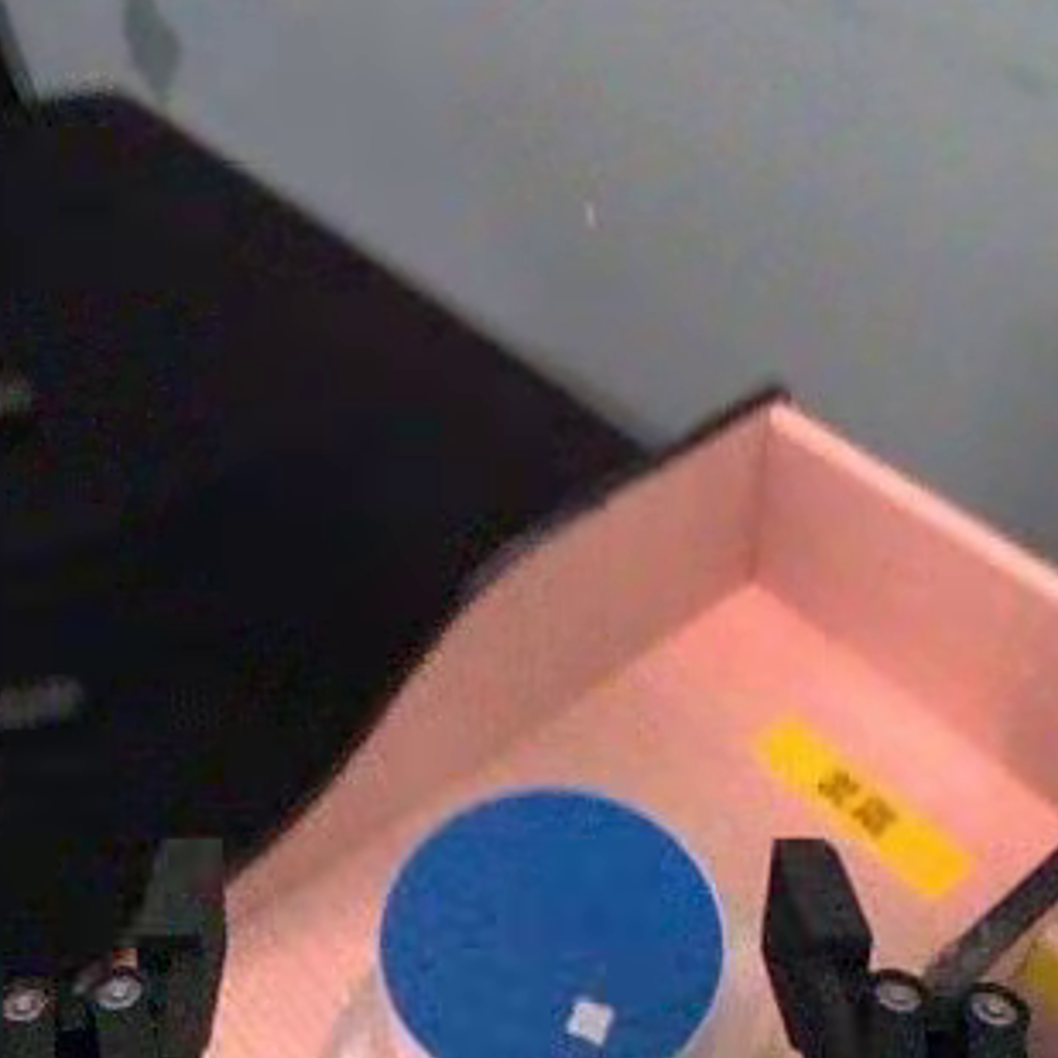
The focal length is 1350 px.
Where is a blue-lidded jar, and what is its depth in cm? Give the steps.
Position in the image: (549, 953)
Endpoints: (380, 965), (722, 973)
Size in pixels = sqrt((722 - 380)^2 + (973 - 965)^2) = 342 px
True size ≈ 5.1 cm
Distance from the camera = focal length * true size / size in pixels = 1350 * 5.1 / 342 = 20.1 cm
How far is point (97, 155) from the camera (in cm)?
69.9
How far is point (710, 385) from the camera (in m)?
0.462
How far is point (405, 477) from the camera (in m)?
0.497
